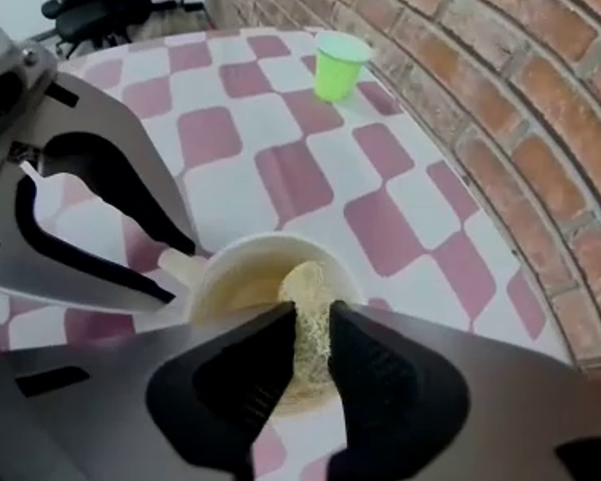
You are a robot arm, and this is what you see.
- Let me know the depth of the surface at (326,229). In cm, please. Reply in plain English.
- From the viewpoint of this photo, the surface at (326,229) is 23.7 centimeters away.
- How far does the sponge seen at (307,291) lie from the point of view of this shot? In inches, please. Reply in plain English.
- From the viewpoint of this photo, the sponge seen at (307,291) is 4.9 inches away.
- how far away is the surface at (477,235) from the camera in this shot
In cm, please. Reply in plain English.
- Looking through the camera, the surface at (477,235) is about 26.6 centimeters away.
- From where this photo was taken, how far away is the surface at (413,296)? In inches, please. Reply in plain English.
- Along the camera's viewing axis, the surface at (413,296) is 9.0 inches out.
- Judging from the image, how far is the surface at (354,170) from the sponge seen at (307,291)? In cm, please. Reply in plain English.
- The 3D distance between the surface at (354,170) and the sponge seen at (307,291) comes to 18.8 centimeters.
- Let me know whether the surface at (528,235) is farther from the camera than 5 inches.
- yes
